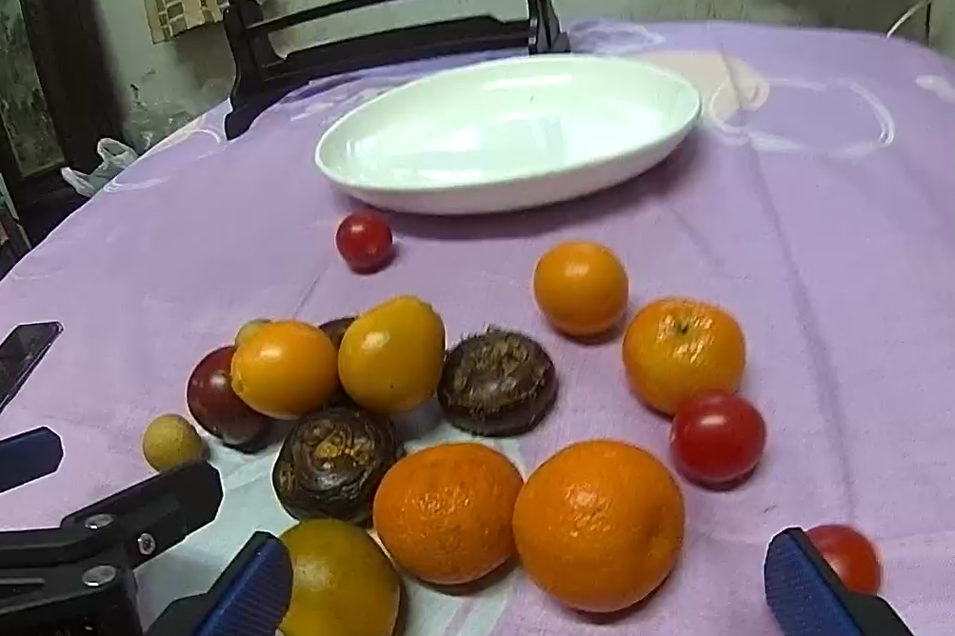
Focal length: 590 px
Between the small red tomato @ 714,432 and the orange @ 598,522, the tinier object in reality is the small red tomato.
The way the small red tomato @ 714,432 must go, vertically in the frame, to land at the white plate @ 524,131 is up.
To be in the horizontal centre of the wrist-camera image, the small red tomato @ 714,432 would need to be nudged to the left.
